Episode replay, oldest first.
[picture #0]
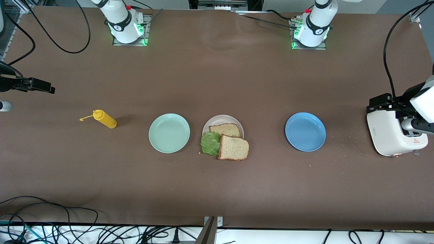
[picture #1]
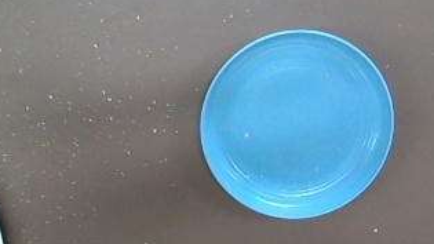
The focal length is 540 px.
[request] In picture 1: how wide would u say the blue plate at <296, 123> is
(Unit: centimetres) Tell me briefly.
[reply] Edge to edge, the blue plate at <296, 123> spans 19.8 cm.
